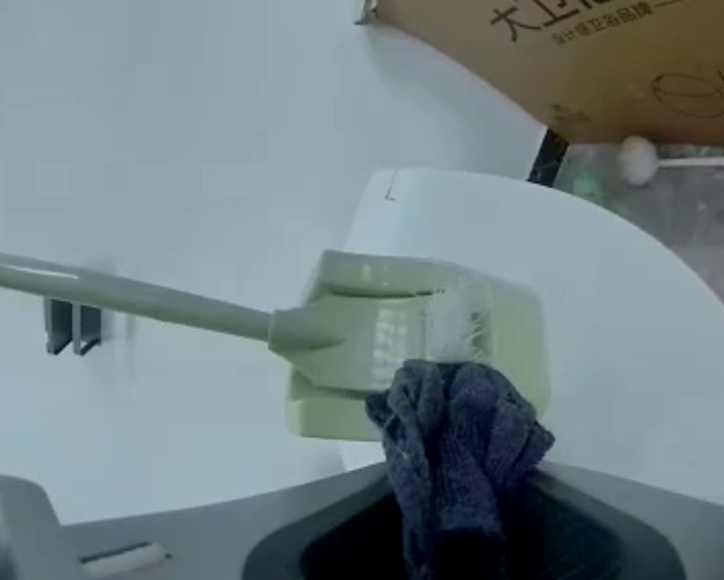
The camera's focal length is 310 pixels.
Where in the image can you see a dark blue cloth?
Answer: (454, 461)
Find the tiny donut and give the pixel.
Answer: I can't find the tiny donut in this picture.
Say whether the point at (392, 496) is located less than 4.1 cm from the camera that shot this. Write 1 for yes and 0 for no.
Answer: 0
